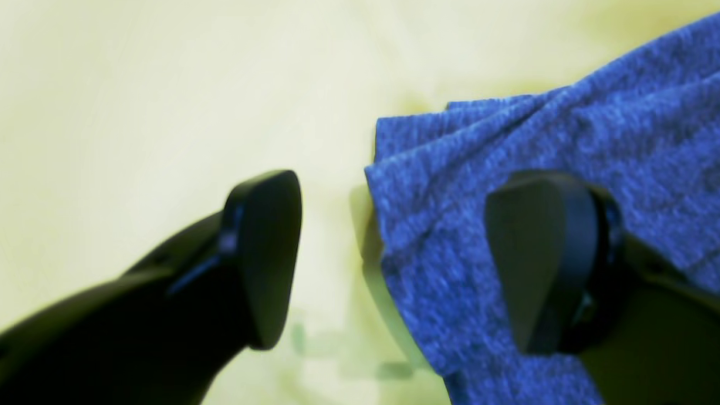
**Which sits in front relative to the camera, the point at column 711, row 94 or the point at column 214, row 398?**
the point at column 711, row 94

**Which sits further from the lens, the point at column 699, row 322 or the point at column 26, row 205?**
the point at column 26, row 205

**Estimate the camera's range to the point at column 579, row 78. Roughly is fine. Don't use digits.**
seventeen centimetres

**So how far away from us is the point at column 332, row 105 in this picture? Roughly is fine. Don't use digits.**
eighteen centimetres

